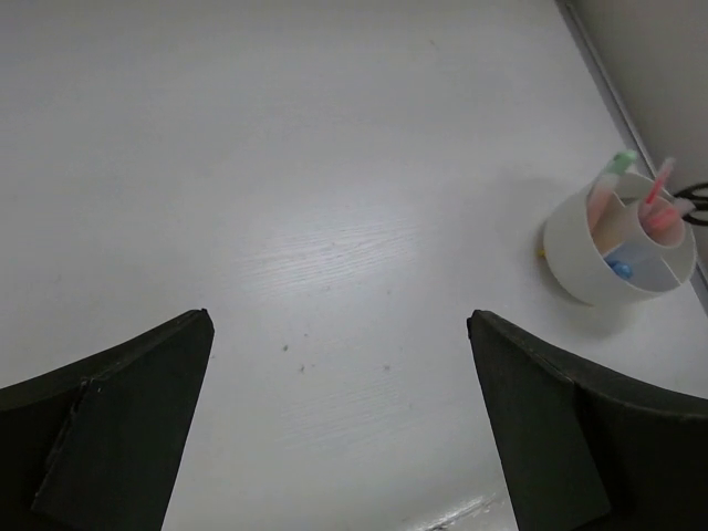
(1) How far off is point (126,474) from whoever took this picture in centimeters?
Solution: 10 cm
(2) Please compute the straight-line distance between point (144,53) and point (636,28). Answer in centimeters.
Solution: 72 cm
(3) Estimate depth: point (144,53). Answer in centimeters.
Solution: 50 cm
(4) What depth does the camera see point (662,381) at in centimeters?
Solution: 54 cm
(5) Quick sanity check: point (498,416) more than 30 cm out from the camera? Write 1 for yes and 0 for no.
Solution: 0
